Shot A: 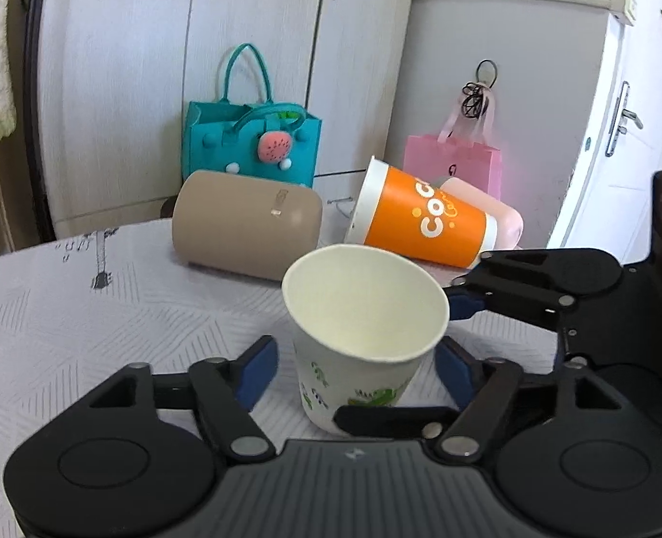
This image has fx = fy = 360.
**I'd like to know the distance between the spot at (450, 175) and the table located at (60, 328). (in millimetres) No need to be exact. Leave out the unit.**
945

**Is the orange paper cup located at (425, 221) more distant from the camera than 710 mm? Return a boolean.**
False

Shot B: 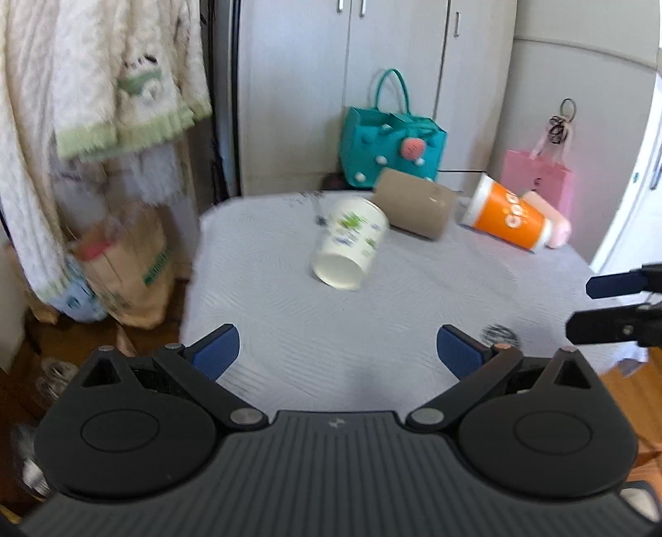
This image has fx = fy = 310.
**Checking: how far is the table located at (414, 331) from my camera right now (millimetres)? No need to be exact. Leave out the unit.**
284

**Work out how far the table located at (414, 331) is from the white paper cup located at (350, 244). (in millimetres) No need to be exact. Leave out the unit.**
105

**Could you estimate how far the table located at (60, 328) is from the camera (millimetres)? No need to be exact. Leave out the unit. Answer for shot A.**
194

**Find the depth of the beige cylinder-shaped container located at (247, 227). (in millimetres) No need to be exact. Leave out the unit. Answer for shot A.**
242

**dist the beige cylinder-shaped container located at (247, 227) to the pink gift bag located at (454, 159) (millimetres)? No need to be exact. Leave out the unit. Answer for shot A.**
807

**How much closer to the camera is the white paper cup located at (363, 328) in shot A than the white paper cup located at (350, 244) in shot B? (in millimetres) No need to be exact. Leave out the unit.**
120

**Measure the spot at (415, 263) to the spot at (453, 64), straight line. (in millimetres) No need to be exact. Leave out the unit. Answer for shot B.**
925

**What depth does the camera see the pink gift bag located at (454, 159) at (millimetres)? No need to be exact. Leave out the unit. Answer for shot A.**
898

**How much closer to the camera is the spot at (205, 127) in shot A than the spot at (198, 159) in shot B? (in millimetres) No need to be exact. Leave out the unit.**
464

